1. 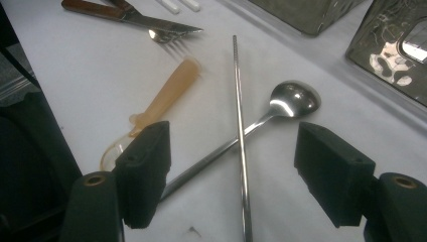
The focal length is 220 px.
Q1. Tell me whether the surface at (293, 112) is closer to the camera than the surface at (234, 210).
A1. no

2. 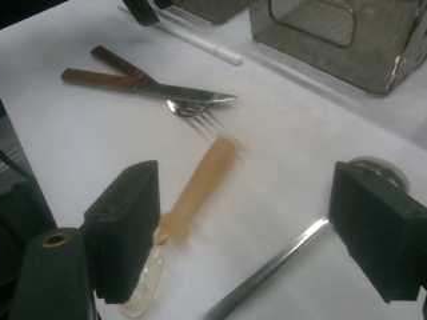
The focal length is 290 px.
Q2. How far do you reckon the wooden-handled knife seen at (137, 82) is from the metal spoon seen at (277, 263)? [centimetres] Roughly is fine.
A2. Close to 21 cm.

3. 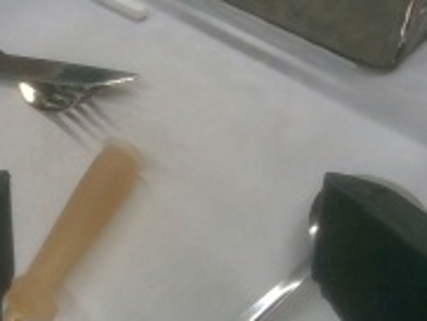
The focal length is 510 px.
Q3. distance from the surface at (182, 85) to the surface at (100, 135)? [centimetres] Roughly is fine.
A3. 5 cm or so.

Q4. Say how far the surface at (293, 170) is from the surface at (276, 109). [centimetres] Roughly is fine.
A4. 4 cm or so.

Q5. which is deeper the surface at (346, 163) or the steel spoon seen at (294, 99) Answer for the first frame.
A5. The steel spoon seen at (294, 99) is the more distant one.

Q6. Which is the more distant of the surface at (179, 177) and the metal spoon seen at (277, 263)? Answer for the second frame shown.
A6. The surface at (179, 177) is the farther one.

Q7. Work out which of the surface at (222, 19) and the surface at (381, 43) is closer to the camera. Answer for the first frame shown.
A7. The surface at (381, 43) is closest.

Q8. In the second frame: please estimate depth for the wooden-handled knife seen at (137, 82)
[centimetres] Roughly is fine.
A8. 28 cm from the camera.

